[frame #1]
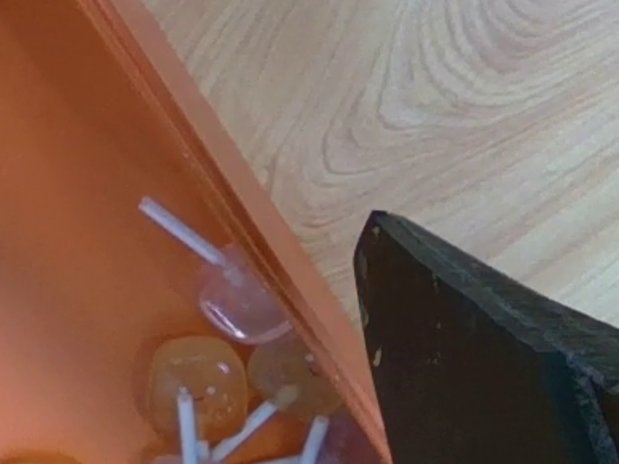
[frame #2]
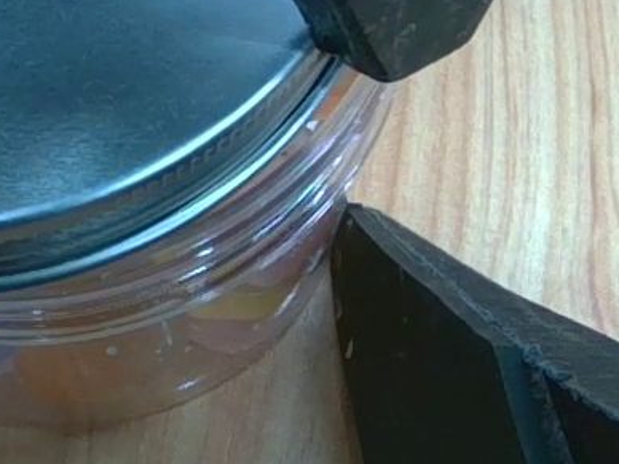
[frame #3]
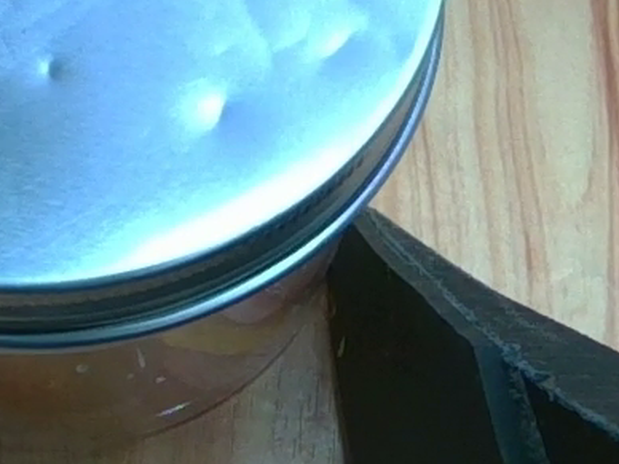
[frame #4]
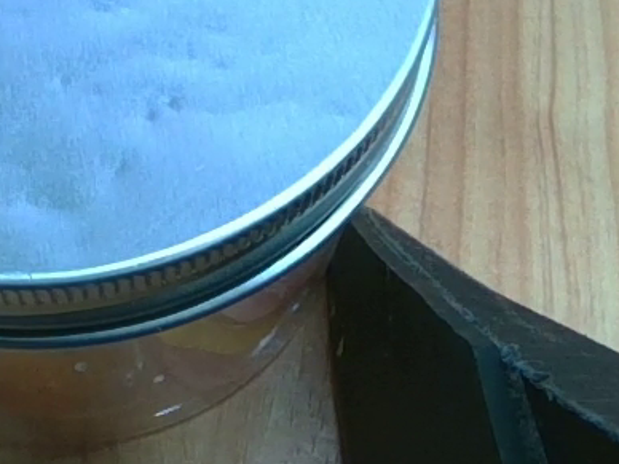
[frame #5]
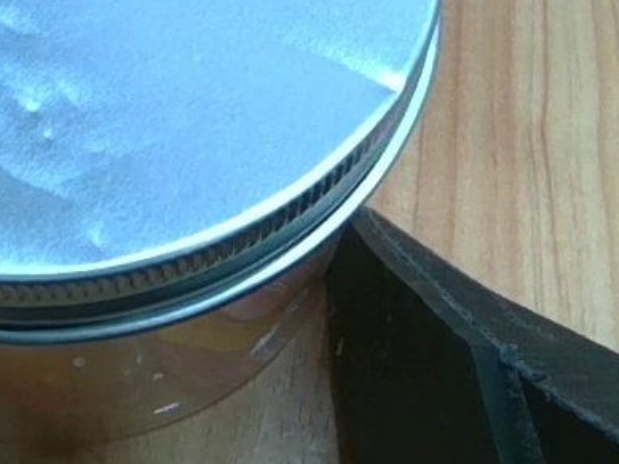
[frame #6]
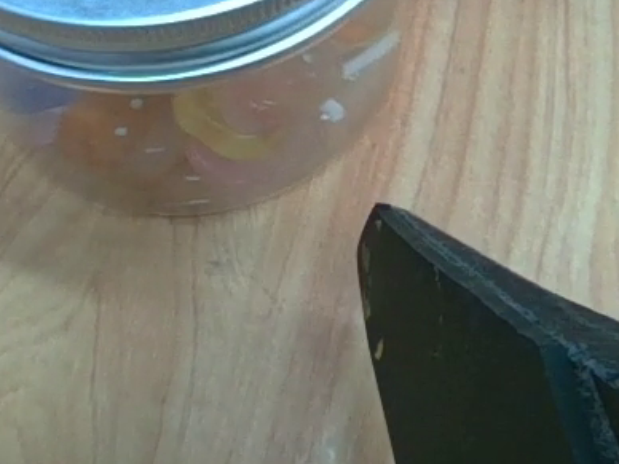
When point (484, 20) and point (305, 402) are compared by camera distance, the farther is point (484, 20).
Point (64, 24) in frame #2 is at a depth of 83 millimetres.
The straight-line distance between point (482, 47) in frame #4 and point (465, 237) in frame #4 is 35 millimetres.
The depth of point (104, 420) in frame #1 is 223 millimetres.
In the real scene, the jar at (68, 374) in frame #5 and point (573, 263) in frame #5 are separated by 83 millimetres, point to point.
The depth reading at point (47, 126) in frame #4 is 89 millimetres.
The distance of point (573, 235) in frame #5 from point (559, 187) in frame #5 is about 8 millimetres.
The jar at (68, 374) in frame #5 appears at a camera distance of 110 millimetres.
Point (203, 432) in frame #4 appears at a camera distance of 147 millimetres.
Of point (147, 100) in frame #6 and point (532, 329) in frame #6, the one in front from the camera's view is point (532, 329) in frame #6.
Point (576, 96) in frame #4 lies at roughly 176 millimetres from the camera.
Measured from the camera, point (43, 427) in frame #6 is 171 millimetres away.
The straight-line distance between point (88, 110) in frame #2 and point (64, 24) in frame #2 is 8 millimetres.
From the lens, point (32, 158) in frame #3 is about 88 millimetres away.
